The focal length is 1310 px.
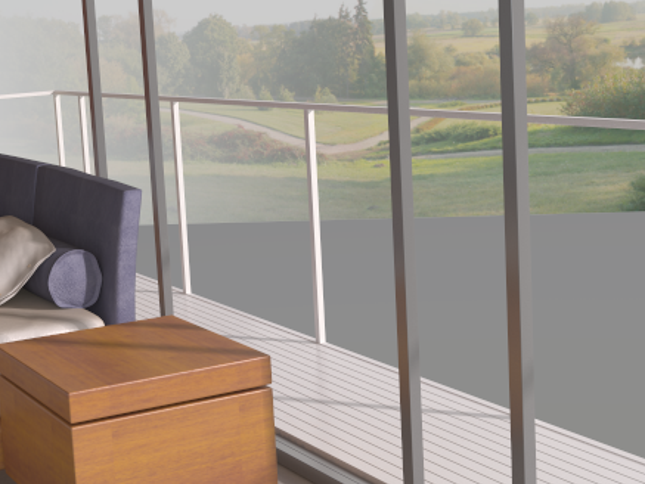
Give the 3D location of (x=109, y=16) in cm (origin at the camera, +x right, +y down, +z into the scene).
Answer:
(-404, -428, 2460)

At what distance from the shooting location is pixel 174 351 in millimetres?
3504

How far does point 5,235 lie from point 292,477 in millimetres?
1237

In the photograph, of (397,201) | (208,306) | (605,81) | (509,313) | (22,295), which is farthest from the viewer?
(605,81)

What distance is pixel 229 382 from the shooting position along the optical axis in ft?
11.1

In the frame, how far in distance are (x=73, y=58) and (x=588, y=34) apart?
9.55 metres

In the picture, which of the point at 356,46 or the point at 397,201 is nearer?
the point at 397,201

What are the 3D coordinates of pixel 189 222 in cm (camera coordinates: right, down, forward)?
(-256, -38, 2507)

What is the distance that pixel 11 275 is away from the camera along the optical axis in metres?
4.13

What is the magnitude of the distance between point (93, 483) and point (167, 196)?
867 inches

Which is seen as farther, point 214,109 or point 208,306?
point 214,109

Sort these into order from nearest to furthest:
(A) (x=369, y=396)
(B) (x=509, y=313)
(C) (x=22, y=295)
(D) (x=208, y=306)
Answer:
(B) (x=509, y=313) → (C) (x=22, y=295) → (A) (x=369, y=396) → (D) (x=208, y=306)

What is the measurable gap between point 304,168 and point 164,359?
2119cm

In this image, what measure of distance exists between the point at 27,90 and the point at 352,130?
6393mm

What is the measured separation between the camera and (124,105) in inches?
979

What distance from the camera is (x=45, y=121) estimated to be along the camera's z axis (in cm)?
2516

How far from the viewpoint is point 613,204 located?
23.8 metres

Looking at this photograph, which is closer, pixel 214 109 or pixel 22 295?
pixel 22 295

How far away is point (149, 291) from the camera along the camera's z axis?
6787mm

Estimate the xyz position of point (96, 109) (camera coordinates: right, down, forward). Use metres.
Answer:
(-0.92, -0.54, 5.30)

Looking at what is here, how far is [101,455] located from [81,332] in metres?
0.64

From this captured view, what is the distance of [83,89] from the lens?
24.9 meters

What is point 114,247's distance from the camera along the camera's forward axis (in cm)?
406
